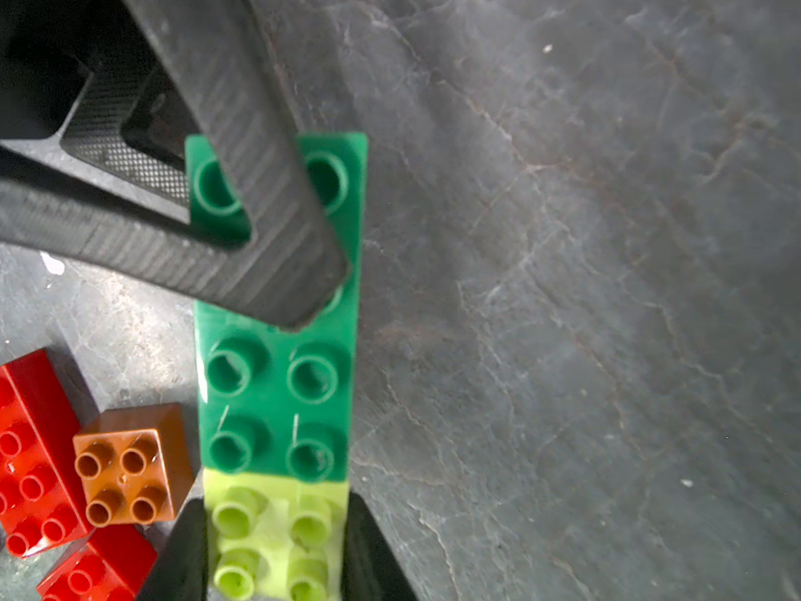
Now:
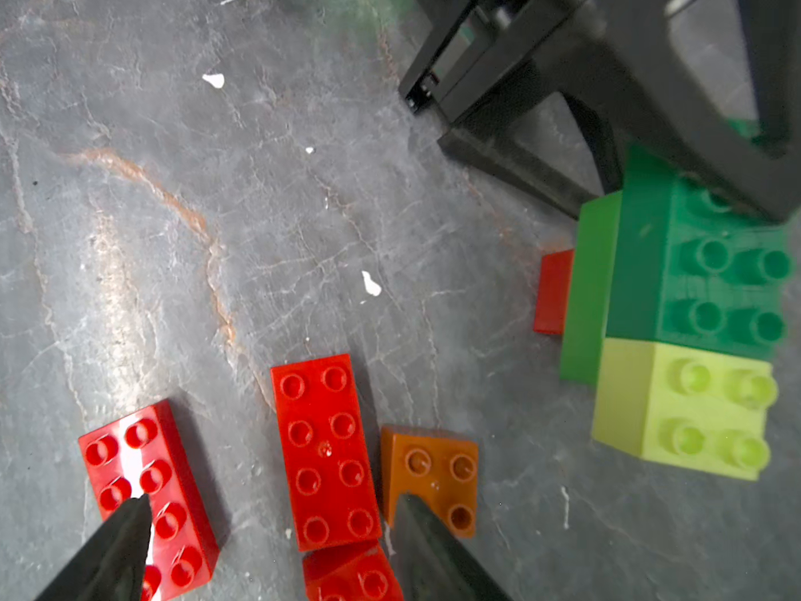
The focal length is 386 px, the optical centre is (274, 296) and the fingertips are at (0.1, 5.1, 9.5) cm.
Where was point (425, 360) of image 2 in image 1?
[131, 332]
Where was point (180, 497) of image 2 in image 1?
out of view
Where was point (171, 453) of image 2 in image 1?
out of view
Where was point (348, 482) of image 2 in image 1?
[30, 497]
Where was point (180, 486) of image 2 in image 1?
out of view
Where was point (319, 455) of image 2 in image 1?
[5, 473]
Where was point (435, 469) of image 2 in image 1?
[115, 466]
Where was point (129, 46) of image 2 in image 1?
out of view
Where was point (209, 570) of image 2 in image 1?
out of view
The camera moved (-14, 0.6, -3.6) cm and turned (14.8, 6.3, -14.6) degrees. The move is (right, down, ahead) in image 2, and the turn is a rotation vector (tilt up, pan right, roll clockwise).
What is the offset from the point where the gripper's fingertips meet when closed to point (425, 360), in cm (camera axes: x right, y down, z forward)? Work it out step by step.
In image 1: (131, 332)
Lens distortion: small
Corrected for the turn = (131, 332) rotated by (-14.8, -6.3, 14.6) degrees = (54, 393)
Shift in x = 54 - 425 = -371 px
Pixels from centre = 54 - 274 = -220 px
Depth = (focal length * move right - pixels from centre * move ahead) / shift = (386 * (-14) - (-220) * (-3.6)) / (-371) = (-5404 - 792) / (-371) = -6196 / (-371) = 16.7 cm
Right of the camera ≈ 6.6 cm
Down from the camera ≈ 2.6 cm
From the fingertips = (right, down, depth) - fingertips = (6.6, 2.6, 16.7) - (0.1, 5.1, 9.5) = (6.5, -2.5, 7.2) cm
Would closing now pinch that exact spot? no
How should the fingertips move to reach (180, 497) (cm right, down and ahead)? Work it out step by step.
In image 1: out of view, so can't triangulate
Depth ≈ 14.6 cm
Right of the camera ≈ -3.6 cm
Down from the camera ≈ 7.1 cm
From the fingertips = (right, down, depth) - fingertips = (-3.6, 7.1, 14.6) - (0.1, 5.1, 9.5) = (-3.7, 2.0, 5.1) cm
Would closing now pinch that exact spot? no
